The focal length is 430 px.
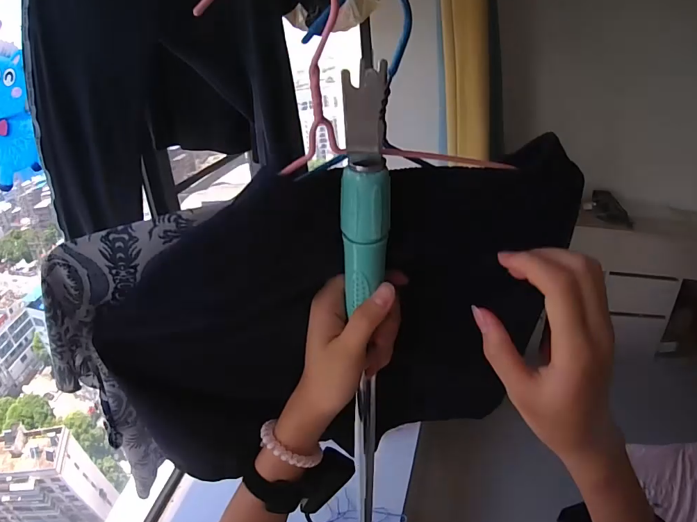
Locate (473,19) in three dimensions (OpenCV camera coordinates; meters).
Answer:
(0.359, -0.731, 1.094)

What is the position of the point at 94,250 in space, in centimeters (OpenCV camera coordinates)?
(-16.0, -0.9, 23.5)

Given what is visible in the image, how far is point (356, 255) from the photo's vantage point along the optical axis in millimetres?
270

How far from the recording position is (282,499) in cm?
31.7

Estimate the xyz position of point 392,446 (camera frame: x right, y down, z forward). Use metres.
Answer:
(0.132, 0.572, 1.227)

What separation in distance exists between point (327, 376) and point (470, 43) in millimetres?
1164

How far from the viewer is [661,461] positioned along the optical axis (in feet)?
3.16

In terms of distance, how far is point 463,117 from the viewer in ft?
3.98

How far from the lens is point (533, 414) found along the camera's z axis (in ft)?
0.74

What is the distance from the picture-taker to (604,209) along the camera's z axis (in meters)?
1.83

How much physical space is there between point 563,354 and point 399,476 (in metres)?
1.11

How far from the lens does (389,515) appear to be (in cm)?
102.0

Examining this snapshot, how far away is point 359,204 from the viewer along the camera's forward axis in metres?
0.24

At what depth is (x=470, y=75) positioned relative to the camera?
115.0 centimetres
